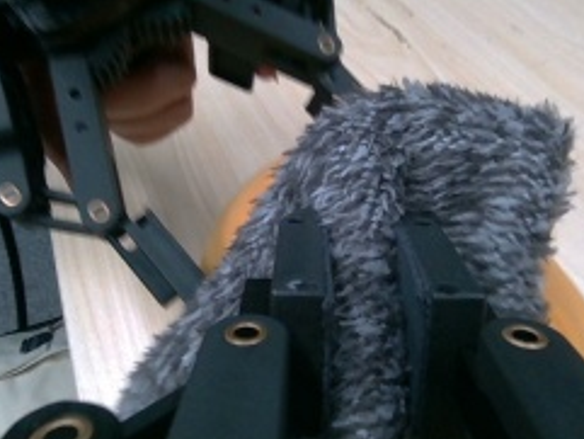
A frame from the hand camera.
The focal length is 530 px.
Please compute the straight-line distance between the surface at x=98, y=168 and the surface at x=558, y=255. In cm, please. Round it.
about 21 centimetres
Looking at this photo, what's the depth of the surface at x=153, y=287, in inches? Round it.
about 5 inches
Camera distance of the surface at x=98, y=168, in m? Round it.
about 0.14 metres
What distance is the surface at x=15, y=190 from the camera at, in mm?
about 138 millimetres
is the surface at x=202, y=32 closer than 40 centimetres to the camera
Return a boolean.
true
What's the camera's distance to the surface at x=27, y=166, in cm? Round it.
about 14 centimetres
